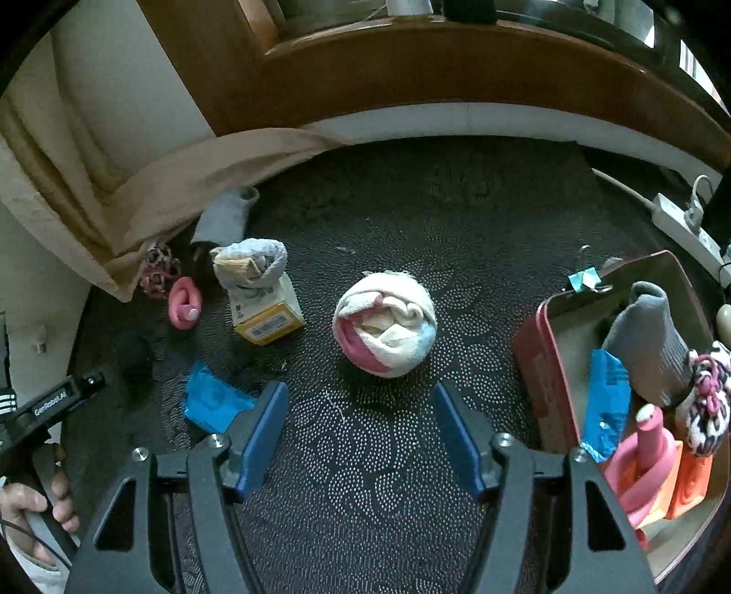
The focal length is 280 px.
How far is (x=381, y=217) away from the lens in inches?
10.15

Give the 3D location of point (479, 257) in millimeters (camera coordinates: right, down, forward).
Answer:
(100, -46, 218)

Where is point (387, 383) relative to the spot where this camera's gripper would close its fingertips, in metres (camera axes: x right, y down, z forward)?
(0.018, 0.014, 0.064)

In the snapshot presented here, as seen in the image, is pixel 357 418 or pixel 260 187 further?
pixel 260 187

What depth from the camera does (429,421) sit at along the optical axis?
0.176 m

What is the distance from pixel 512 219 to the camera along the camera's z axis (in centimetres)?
22.6

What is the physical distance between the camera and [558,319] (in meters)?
0.177

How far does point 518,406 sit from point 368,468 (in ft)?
0.368

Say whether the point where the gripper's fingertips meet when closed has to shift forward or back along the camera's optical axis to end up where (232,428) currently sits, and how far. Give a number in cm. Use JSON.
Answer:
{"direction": "back", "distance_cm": 4.7}

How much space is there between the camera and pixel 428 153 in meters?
0.287

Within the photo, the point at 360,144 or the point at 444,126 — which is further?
the point at 360,144

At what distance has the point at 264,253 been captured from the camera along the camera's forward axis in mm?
171

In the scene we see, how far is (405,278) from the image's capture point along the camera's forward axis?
0.590 ft

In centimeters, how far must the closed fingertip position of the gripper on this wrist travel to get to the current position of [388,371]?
4.5

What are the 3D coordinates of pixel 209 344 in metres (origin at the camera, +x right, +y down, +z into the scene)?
(-0.146, 0.031, 0.244)

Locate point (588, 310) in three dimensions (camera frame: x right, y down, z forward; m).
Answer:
(0.186, -0.001, 0.172)

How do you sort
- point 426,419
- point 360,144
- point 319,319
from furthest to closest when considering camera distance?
point 360,144, point 319,319, point 426,419

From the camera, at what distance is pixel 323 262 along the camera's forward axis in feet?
0.822

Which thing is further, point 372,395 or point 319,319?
point 319,319

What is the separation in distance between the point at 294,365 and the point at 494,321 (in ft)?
0.518

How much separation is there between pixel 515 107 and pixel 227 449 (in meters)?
0.423

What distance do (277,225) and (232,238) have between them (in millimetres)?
54

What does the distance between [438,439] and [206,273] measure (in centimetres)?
25.0

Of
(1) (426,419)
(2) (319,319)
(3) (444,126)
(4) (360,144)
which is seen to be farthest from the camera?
(4) (360,144)

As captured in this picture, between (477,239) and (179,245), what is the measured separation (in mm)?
368

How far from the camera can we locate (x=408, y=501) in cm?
15.5

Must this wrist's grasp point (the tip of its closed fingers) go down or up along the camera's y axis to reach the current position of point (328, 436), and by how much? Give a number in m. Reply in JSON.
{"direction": "down", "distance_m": 0.052}
